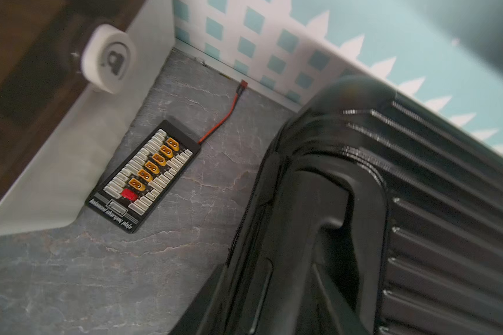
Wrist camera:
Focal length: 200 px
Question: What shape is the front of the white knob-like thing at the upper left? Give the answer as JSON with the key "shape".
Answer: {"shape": "round"}

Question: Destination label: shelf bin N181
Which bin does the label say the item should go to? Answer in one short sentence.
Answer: It should go to shelf bin N181.

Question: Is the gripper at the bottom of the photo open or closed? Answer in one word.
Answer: Open

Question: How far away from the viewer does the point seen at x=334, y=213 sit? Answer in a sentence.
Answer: Relative to the camera, the point seen at x=334, y=213 sits at a depth of 5.2 in.

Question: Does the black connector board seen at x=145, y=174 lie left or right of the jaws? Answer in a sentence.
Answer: Measured against the claw, the black connector board seen at x=145, y=174 lies left.

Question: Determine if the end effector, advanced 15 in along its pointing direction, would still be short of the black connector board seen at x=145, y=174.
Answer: No.

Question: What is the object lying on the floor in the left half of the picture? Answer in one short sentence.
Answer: It is a black board with rows of white and yellow connectors and a red wire.

